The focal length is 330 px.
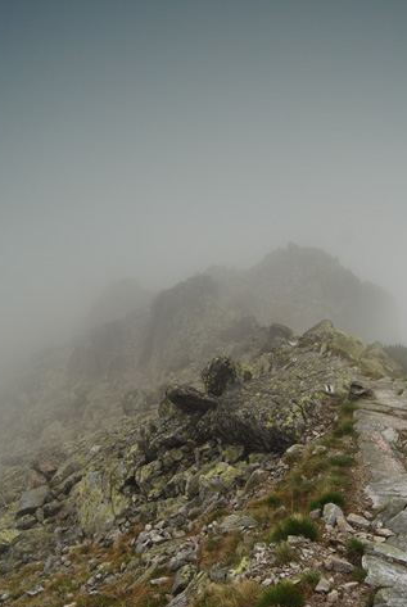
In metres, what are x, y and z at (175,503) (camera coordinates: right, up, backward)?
(-1.42, -10.42, -16.25)

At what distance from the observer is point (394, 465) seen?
1231 cm

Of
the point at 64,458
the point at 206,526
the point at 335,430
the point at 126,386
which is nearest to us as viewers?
the point at 206,526

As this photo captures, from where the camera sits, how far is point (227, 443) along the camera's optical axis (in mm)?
19147

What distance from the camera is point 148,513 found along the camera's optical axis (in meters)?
16.8

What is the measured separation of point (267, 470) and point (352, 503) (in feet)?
17.4

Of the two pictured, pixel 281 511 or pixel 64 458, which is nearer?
pixel 281 511

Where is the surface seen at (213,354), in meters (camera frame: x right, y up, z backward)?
(2.42, -12.36, -72.66)

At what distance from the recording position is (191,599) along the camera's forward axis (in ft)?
27.0

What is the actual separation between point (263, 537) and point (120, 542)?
952 centimetres

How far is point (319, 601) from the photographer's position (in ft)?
20.2

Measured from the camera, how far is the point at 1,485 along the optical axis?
30430 millimetres

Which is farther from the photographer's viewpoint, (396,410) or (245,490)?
(396,410)

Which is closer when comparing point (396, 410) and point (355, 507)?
point (355, 507)

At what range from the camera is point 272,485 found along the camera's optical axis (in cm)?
1331

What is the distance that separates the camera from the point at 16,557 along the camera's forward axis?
18.4 metres

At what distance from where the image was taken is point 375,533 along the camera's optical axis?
8489mm

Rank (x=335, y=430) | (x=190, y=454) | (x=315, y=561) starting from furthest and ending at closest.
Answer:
1. (x=190, y=454)
2. (x=335, y=430)
3. (x=315, y=561)

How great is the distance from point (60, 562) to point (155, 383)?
59347mm

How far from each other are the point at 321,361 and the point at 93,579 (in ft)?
61.4

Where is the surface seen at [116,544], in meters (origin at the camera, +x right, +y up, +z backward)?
(-4.13, -11.65, -15.13)

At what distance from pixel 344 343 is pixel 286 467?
21.5 meters

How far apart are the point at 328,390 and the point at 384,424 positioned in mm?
4100
